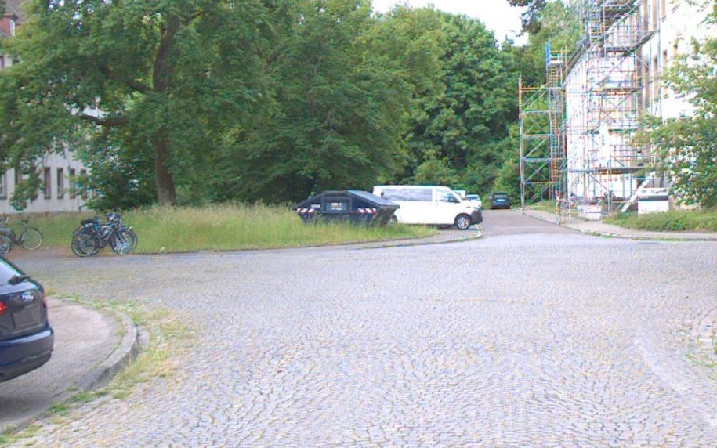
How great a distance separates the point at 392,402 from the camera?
10.1m

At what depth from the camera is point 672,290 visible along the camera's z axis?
19.7 meters

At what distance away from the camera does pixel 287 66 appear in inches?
2999

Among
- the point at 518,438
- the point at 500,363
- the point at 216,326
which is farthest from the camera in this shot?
the point at 216,326

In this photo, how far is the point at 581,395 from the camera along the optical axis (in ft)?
32.5

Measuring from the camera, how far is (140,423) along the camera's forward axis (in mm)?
9828

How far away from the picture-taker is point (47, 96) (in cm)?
6369

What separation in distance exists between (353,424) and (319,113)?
70569 millimetres

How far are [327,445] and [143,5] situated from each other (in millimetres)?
50563

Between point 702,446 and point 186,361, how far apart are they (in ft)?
23.1

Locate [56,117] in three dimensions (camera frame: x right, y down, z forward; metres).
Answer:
(-13.51, -4.56, 58.21)

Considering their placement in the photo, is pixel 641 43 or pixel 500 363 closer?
pixel 500 363

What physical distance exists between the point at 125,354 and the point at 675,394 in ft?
18.5

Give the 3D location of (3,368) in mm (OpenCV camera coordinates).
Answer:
(-2653, 1033, 9843)

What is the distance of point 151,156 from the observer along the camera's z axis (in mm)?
70319

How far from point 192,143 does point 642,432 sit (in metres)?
52.3

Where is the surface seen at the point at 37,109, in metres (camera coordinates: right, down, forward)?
(-15.31, -5.28, 62.28)

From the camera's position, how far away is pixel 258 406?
10.1 m

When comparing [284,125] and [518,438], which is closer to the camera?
[518,438]

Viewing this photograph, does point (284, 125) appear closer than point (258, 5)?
No

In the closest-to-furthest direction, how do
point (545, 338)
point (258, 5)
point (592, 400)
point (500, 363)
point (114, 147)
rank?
point (592, 400) → point (500, 363) → point (545, 338) → point (258, 5) → point (114, 147)

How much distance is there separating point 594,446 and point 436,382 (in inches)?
123

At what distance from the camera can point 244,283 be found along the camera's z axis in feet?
83.2
